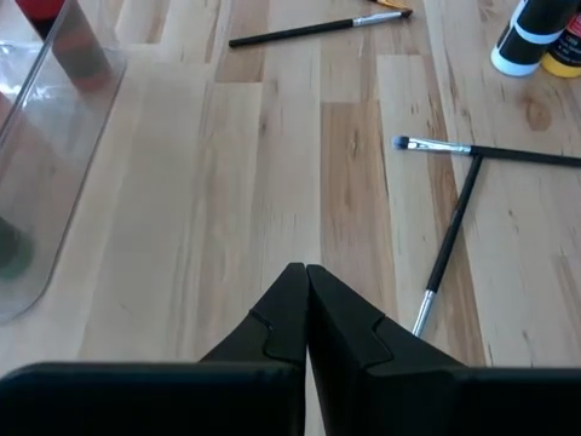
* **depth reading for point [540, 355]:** 21.3 centimetres
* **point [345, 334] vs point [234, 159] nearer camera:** point [345, 334]
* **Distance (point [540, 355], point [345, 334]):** 19.7 centimetres
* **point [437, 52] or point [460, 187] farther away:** point [437, 52]
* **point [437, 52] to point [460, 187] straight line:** 12.3 centimetres
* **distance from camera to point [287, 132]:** 28.0 centimetres
